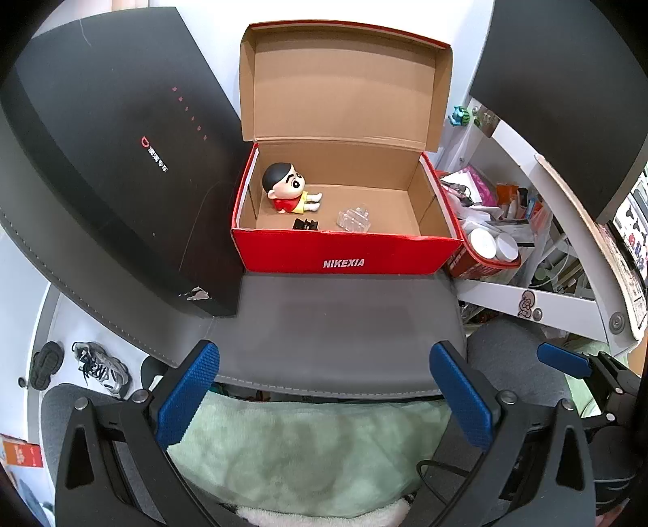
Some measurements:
The camera's distance to point <284, 399> comes out to 29.1 centimeters.
The camera's distance to point <382, 429> comes out to 24.1 centimeters.
The camera's distance to point <184, 333> comes out to 28.7 centimeters.
